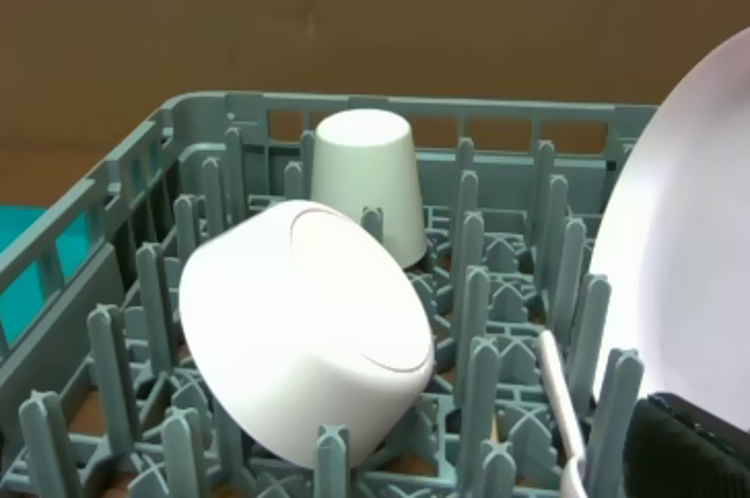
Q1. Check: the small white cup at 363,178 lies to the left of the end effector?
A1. Nope

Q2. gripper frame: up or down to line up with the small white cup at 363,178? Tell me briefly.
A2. Go down.

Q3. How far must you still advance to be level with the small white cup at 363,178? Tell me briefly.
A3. That'd be 28 centimeters.

